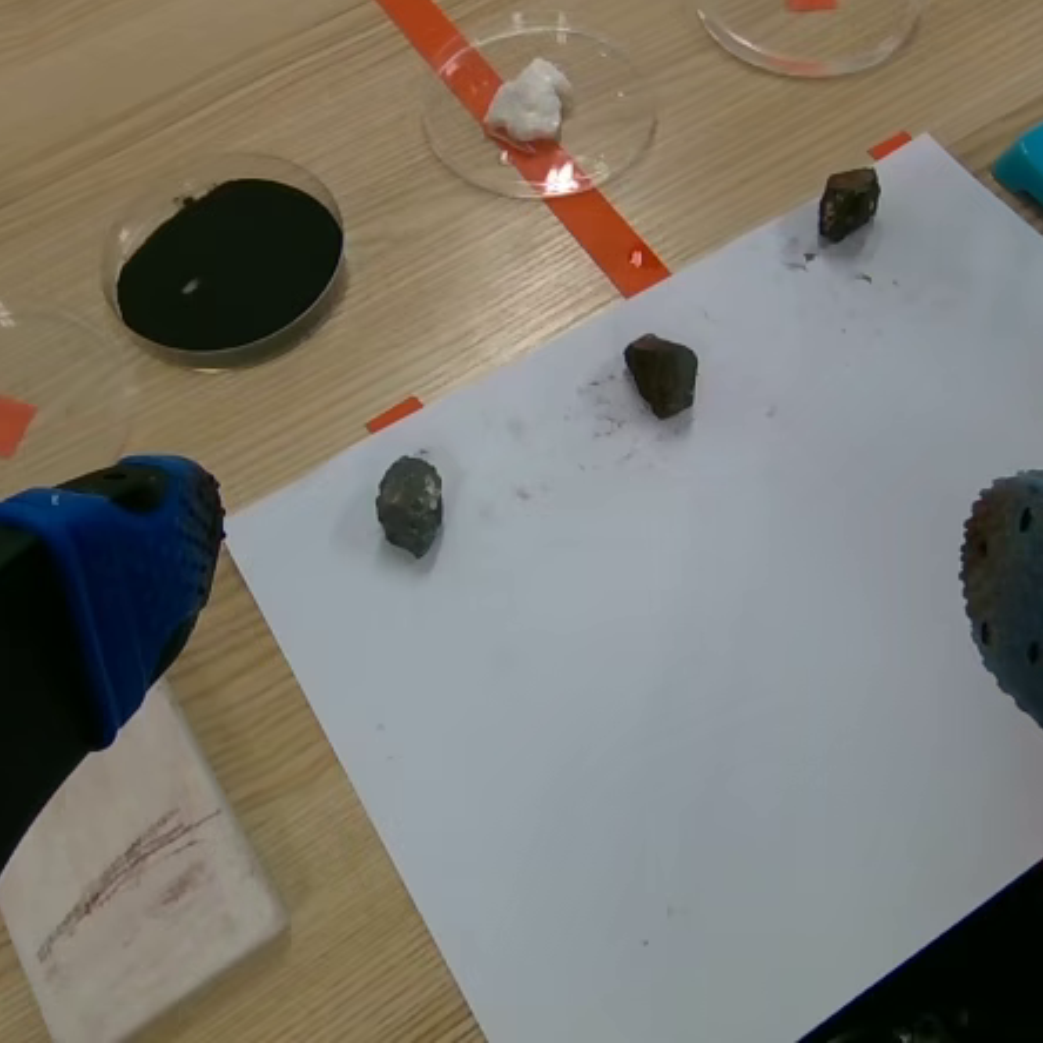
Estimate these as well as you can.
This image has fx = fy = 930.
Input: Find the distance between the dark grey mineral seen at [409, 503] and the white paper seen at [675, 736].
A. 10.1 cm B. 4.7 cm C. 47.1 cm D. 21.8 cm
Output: A
